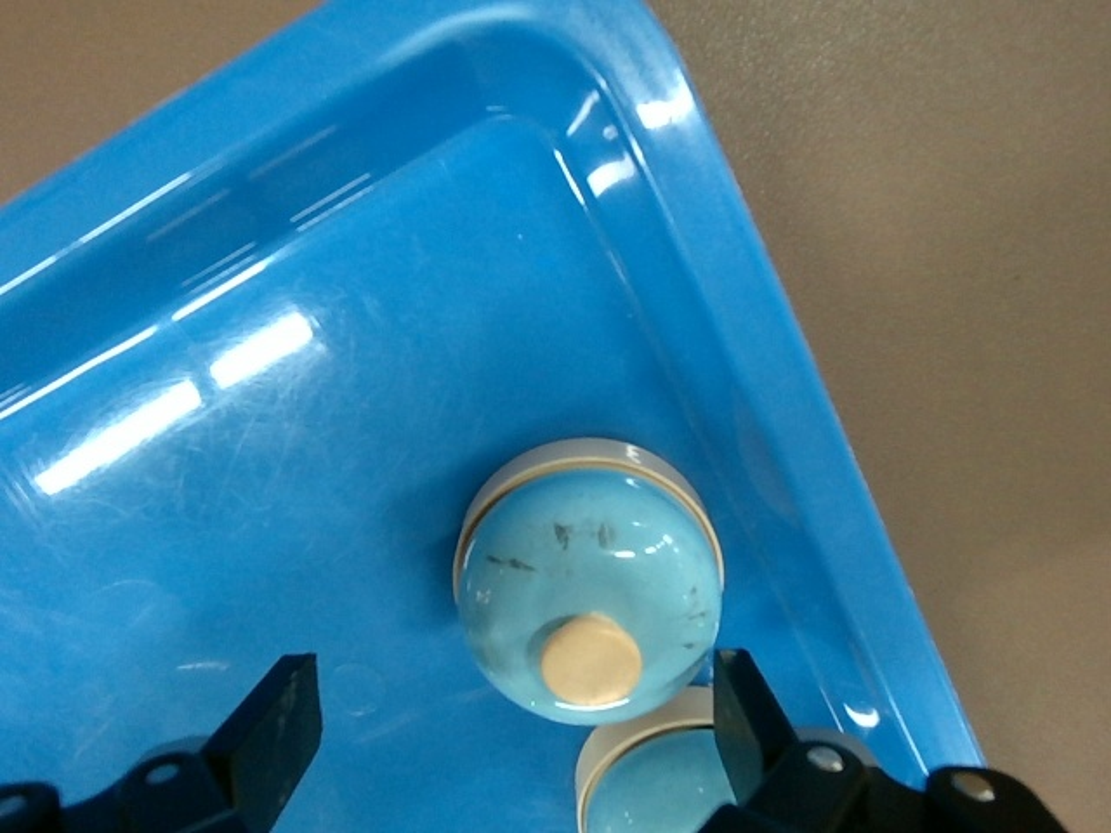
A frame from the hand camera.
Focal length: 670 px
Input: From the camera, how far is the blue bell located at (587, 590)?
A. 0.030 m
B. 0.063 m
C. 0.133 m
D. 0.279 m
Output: C
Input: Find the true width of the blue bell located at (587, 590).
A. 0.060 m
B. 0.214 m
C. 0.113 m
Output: A
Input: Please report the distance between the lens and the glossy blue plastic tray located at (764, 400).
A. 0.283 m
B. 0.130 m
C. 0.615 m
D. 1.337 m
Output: B
